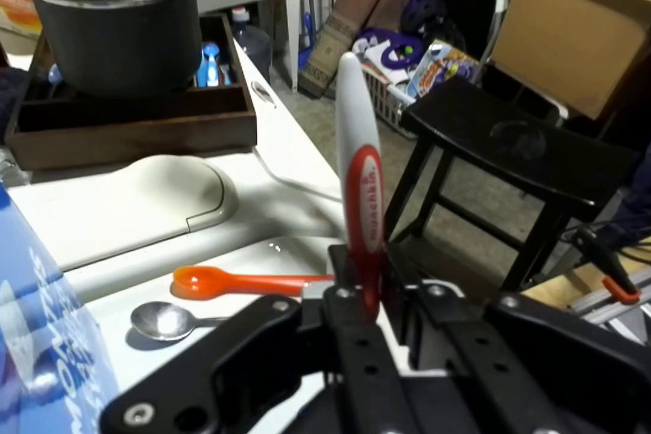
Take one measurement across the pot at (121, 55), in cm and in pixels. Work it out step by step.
Physical size ≈ 18.0 cm
Edges: (49, 49), (201, 49)
Apparent size = 201 - 49 = 152 px
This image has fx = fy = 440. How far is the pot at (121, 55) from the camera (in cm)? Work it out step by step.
Distance = focal length * physical size / apparent size = 440 * 18.0 / 152 = 52.1 cm
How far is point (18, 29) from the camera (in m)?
0.80
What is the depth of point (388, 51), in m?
2.13
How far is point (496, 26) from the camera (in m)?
1.71
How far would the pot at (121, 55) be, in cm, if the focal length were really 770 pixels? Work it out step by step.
Distance = focal length * physical size / apparent size = 770 * 18.0 / 152 = 91.2 cm
